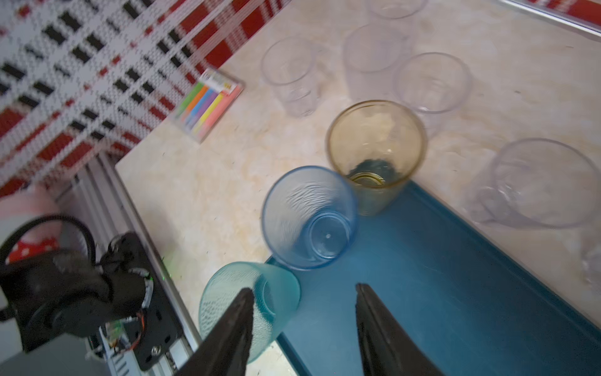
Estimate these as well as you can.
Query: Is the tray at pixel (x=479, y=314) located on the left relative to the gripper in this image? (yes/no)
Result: No.
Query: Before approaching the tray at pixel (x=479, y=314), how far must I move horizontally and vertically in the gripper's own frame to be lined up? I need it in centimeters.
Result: Right: 20.4 cm, then down: 14.6 cm.
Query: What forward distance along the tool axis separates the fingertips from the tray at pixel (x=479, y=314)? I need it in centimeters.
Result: Roughly 9.5 cm.
